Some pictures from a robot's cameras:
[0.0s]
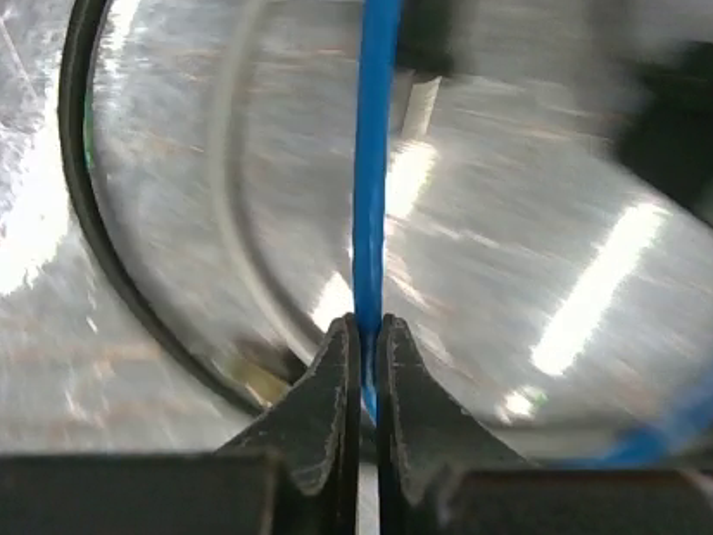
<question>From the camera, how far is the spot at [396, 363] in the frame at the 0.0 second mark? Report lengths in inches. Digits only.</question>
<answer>4.5</answer>
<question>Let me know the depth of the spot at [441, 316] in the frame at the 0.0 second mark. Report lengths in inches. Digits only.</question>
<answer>7.7</answer>
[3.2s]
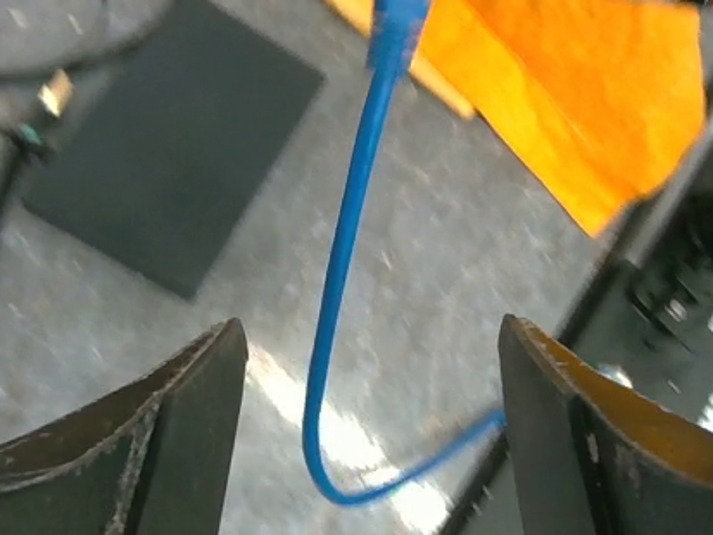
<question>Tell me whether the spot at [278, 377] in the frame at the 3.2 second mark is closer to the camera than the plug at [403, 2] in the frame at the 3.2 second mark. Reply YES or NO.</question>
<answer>NO</answer>
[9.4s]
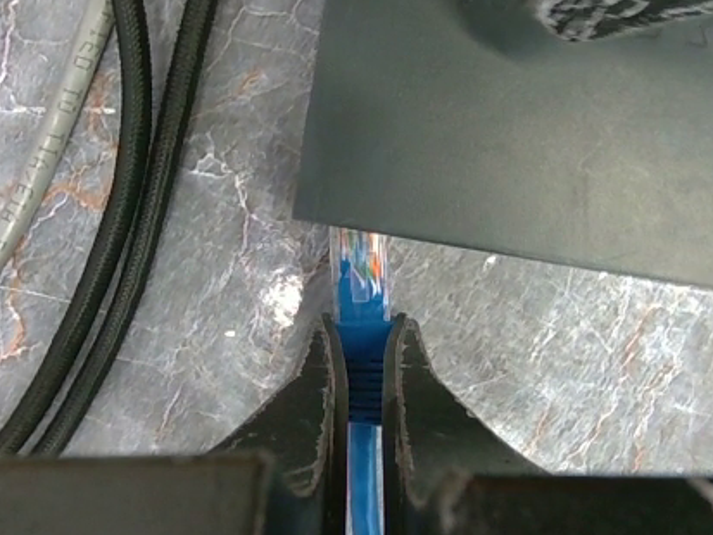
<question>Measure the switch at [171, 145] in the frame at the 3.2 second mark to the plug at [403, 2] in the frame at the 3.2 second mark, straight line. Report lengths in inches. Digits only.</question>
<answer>8.9</answer>
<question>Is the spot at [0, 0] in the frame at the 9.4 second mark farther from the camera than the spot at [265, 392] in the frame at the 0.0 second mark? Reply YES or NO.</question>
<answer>NO</answer>
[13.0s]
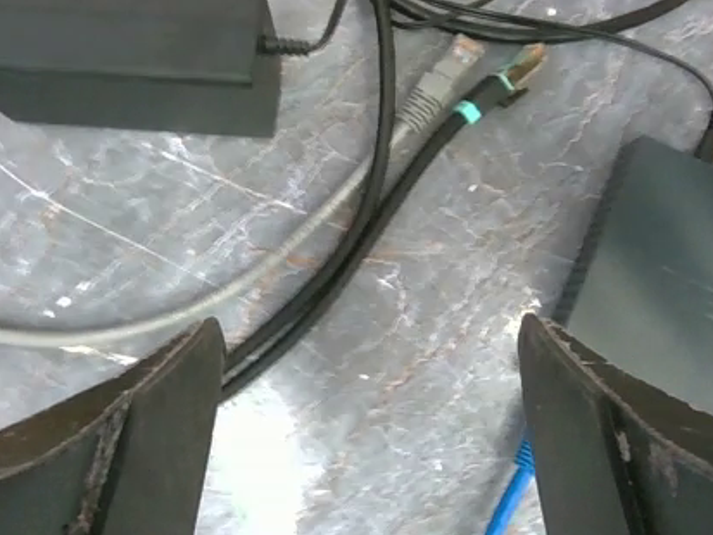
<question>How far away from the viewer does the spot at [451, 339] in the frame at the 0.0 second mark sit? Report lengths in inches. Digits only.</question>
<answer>7.9</answer>
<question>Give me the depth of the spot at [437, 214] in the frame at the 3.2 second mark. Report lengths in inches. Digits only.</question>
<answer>17.5</answer>
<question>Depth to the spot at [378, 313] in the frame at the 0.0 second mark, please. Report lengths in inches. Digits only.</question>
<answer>5.5</answer>
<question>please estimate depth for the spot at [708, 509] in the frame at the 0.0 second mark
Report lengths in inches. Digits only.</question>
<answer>1.3</answer>
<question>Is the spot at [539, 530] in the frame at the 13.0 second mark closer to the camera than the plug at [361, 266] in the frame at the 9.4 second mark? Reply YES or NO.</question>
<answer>NO</answer>
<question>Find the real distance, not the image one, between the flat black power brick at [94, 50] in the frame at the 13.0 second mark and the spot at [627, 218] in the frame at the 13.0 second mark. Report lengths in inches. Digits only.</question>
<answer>7.6</answer>
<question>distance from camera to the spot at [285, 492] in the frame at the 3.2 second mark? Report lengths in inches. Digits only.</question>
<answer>14.5</answer>
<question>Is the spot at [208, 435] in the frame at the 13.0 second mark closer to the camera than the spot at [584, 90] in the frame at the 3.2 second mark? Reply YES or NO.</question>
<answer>YES</answer>
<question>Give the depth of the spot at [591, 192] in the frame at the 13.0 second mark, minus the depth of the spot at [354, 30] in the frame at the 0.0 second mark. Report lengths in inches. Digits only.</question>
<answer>4.4</answer>
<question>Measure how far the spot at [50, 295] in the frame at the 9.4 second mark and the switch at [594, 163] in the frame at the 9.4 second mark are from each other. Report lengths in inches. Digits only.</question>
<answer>4.9</answer>
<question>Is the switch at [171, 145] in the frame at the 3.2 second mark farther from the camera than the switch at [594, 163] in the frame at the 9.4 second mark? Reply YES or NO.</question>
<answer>YES</answer>
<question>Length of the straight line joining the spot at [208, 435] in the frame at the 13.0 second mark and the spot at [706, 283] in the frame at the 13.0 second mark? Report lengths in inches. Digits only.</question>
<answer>7.6</answer>
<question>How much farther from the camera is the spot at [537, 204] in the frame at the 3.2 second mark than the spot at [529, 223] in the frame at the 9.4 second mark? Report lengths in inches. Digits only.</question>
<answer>13.7</answer>
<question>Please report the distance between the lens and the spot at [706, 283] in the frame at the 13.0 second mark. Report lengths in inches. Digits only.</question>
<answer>9.6</answer>
